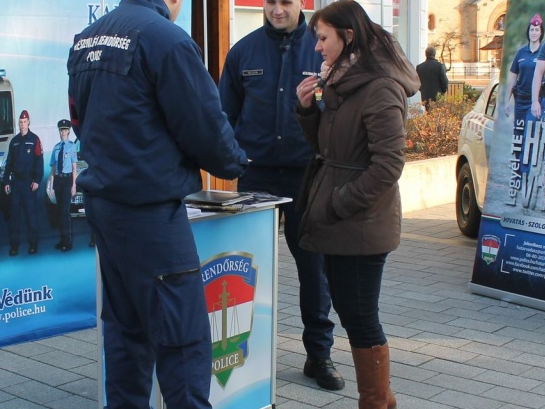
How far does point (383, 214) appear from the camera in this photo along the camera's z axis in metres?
4.31

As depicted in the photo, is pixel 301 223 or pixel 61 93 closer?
pixel 301 223

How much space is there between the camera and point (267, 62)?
5.32m

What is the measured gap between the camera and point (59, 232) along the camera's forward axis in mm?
6314

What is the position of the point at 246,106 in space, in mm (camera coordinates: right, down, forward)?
(-142, -535, 5398)

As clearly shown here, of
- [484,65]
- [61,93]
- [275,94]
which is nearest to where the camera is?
[275,94]

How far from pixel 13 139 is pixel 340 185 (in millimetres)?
2528

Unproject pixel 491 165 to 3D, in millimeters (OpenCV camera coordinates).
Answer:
(1632, -291, 7383)

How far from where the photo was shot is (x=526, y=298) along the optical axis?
7.18 meters

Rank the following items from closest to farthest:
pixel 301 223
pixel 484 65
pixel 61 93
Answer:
pixel 301 223 → pixel 61 93 → pixel 484 65

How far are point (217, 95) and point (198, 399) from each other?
119 centimetres

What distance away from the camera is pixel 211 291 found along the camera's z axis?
4.41 metres

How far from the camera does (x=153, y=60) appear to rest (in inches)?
147

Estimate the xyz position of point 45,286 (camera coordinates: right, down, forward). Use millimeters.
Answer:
(-1414, 508, 6249)

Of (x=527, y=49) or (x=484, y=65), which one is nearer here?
(x=527, y=49)

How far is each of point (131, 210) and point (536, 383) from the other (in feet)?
9.12

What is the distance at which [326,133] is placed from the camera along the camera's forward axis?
448cm

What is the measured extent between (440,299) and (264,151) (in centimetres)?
266

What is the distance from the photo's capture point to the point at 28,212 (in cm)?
614

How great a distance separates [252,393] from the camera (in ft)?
15.6

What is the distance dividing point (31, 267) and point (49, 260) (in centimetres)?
13

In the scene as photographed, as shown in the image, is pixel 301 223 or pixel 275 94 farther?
pixel 275 94

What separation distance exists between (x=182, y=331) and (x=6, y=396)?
1753 mm
